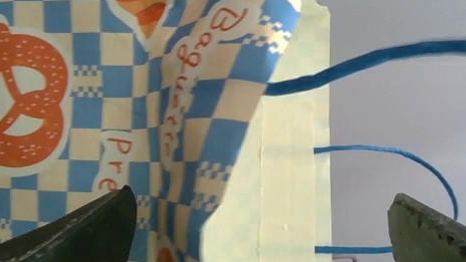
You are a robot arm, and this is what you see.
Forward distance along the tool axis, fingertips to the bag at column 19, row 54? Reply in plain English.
Along the tool axis, the bag at column 19, row 54 sits beyond the tool tip by 6.4 cm.
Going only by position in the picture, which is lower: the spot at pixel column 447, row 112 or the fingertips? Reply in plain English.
The fingertips are lower in the picture.
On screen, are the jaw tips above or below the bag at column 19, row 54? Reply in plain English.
The jaw tips appear below the bag at column 19, row 54 in the photo.
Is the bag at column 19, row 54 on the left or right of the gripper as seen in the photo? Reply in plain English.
From the hand's current position, the bag at column 19, row 54 is to the left.
